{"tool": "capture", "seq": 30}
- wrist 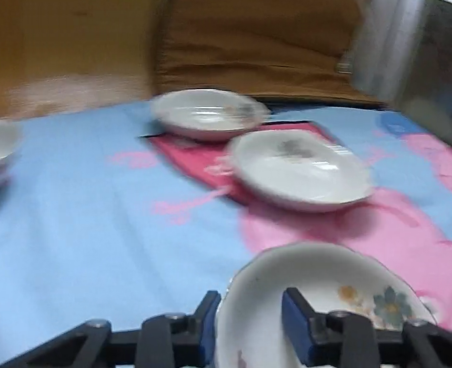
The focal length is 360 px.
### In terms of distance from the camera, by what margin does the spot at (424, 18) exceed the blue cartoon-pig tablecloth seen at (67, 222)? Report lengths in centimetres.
~33.3 cm

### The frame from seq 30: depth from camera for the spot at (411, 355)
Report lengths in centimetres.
~7.4 cm

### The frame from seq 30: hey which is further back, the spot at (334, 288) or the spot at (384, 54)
the spot at (384, 54)

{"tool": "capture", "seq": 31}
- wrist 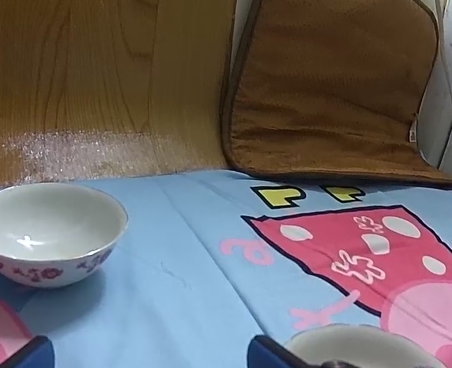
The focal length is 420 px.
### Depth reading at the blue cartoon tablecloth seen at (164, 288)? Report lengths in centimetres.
~23.7 cm

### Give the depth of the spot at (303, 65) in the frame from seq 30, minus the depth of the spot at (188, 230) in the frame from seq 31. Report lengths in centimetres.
26.5 cm

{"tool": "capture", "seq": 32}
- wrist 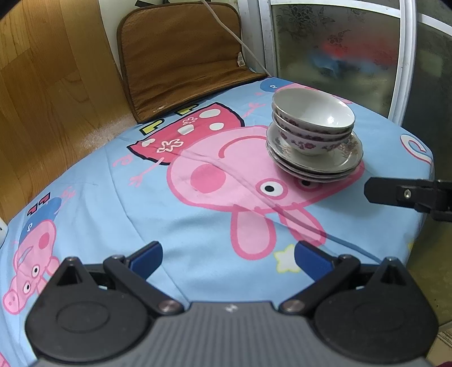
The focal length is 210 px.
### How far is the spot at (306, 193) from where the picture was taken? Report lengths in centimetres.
~21.9 cm

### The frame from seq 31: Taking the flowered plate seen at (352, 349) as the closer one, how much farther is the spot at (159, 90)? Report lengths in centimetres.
~25.0 cm

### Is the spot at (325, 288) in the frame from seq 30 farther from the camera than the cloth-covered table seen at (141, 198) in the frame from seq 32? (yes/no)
no

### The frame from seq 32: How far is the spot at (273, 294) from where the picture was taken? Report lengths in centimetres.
~15.6 cm

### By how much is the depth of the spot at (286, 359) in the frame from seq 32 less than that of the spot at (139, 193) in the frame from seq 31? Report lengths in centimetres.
31.9 cm

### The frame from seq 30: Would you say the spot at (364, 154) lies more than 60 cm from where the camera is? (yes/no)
no

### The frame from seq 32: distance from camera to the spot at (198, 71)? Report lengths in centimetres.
~51.1 cm

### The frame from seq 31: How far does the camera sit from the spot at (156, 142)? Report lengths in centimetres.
~44.4 cm

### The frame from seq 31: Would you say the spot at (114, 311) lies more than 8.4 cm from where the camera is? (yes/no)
yes

